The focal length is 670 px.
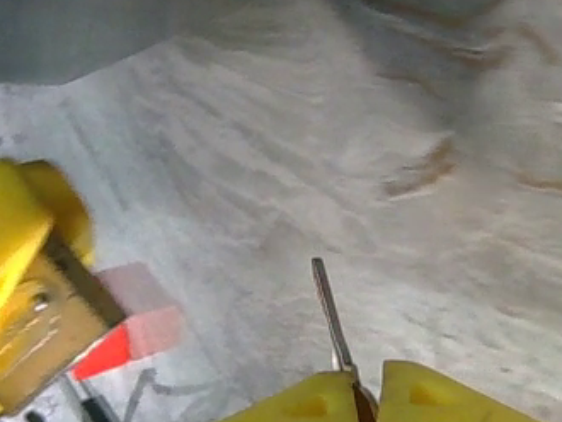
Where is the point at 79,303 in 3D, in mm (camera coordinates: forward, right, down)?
(125, -36, 16)

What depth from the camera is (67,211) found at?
0.423 ft

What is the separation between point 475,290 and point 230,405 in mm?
152

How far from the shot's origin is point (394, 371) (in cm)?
9.0

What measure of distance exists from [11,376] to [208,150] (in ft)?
0.31

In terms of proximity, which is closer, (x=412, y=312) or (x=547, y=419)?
(x=547, y=419)

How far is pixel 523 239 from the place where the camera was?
0.319ft

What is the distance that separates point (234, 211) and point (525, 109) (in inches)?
4.70

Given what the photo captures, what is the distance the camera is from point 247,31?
0.17 m

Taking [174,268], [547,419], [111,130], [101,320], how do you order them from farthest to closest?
[111,130], [174,268], [101,320], [547,419]

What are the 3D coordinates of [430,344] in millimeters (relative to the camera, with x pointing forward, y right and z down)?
(125, 28, 25)

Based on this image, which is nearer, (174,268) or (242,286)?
(242,286)

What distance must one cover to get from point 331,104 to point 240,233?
0.234 ft

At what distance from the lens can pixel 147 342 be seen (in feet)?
1.12

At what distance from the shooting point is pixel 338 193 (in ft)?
0.47

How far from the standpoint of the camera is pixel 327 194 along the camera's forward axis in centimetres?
14.7

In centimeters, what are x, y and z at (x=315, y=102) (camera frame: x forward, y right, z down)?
(14.3, 0.8, -2.3)

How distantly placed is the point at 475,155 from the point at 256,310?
11.2 cm

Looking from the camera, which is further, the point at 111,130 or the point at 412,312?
the point at 111,130

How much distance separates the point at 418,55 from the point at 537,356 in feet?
0.17

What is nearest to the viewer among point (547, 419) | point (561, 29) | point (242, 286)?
point (561, 29)

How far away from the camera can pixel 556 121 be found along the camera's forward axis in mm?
86

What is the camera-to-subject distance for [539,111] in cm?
8.8
